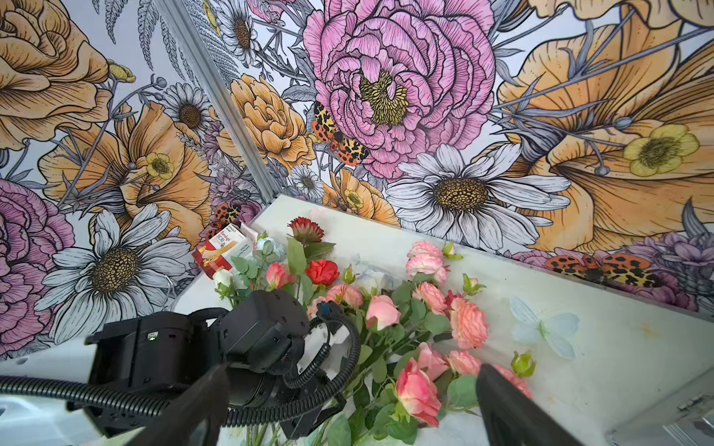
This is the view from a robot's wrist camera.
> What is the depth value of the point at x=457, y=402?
36 centimeters
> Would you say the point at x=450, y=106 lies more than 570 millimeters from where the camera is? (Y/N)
N
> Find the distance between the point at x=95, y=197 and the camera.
52 centimeters
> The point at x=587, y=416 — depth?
35 centimeters
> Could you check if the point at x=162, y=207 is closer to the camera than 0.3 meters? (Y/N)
N
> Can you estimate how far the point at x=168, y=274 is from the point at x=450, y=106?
77 centimeters
